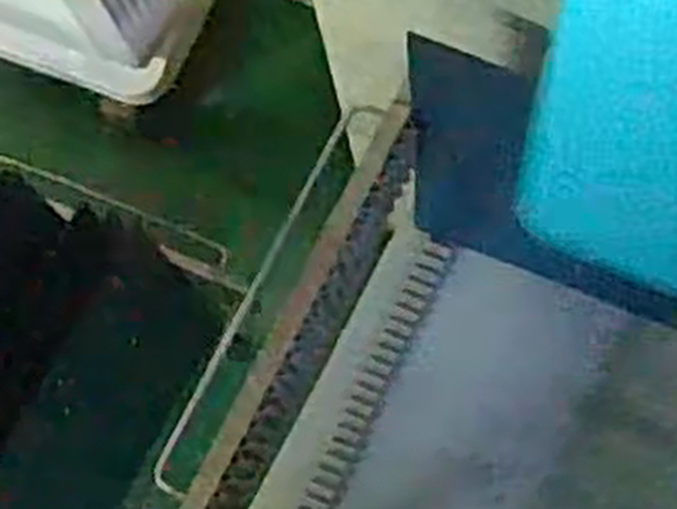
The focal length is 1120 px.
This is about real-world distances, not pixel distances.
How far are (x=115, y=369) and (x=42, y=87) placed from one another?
546 millimetres

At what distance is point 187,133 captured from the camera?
68.20 inches

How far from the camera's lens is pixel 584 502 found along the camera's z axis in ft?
3.499

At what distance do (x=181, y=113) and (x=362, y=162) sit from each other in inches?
35.65

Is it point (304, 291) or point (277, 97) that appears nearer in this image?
point (304, 291)

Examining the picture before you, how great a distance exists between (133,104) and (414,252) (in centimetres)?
71.5

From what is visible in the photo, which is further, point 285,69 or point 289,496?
point 285,69

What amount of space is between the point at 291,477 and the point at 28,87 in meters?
0.981

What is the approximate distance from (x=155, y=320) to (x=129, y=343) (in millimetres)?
45

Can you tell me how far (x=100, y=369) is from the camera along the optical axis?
1.411 m

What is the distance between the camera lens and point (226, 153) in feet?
5.694

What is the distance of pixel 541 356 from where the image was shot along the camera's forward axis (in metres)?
1.084

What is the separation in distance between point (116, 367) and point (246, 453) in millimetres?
632

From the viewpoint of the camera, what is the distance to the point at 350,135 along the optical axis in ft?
2.852

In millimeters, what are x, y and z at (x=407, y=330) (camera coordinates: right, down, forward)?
(66, 73, 1065)

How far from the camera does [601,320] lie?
1069 millimetres

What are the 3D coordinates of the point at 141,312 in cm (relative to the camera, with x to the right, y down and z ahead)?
(-23.9, 7.3, 139.8)

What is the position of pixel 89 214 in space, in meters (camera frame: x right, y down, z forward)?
(-0.291, -0.043, 1.368)

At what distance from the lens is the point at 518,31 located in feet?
2.645

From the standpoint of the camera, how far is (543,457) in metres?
1.080

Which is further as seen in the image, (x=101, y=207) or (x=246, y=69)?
(x=246, y=69)

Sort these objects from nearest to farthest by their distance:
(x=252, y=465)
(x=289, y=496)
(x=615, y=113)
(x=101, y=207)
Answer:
(x=252, y=465) < (x=615, y=113) < (x=289, y=496) < (x=101, y=207)

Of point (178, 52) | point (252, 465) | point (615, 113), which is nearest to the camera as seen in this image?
point (252, 465)
